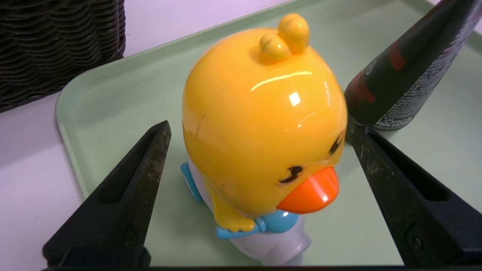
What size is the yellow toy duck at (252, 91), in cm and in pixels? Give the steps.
Actual span ~ 4.6 cm
Opposite edges: (229, 36), (293, 190)
Span in pixels = sqrt((293 - 229)**2 + (190 - 36)**2) = 167 px
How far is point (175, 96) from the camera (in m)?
0.197
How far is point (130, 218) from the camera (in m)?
0.077
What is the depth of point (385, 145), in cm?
9.9
